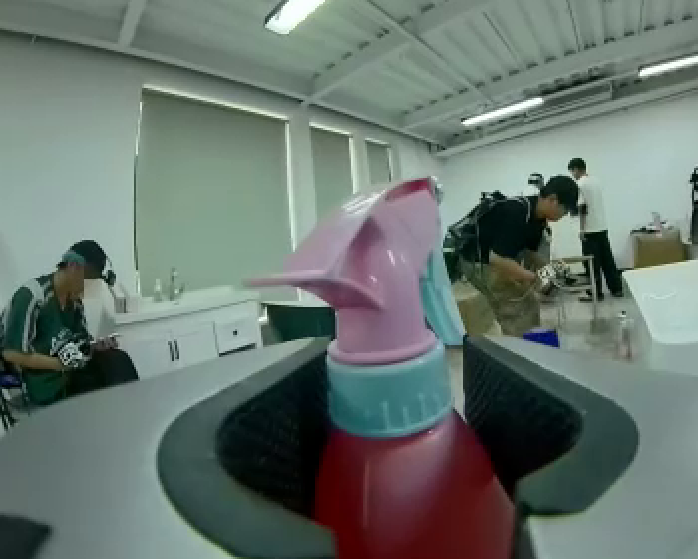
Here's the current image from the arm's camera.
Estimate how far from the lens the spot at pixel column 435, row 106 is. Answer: about 3.60 meters
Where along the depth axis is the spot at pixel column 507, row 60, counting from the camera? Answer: about 2.48 meters
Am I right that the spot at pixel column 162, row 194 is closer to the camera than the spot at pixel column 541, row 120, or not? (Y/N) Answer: Y
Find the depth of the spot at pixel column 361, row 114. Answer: about 3.53 meters
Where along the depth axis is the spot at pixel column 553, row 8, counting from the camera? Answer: about 1.53 meters
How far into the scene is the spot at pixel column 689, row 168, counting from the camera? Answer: about 2.34 meters
